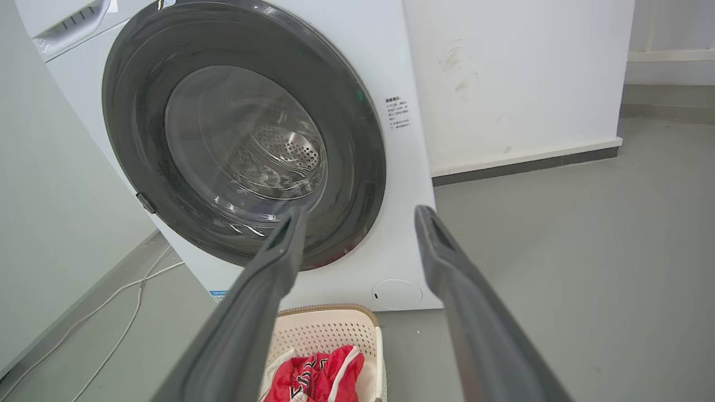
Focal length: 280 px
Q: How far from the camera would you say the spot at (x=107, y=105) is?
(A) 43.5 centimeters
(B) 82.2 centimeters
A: A
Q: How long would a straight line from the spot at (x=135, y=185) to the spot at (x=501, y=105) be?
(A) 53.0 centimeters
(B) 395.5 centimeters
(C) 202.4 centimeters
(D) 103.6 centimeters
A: D
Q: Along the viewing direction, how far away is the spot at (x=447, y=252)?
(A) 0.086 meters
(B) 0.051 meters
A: A
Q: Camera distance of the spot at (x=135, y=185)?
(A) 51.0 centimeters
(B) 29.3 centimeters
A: A
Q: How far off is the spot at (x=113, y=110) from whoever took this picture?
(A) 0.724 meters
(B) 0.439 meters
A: B
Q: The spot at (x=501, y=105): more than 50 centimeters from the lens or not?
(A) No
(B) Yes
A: B
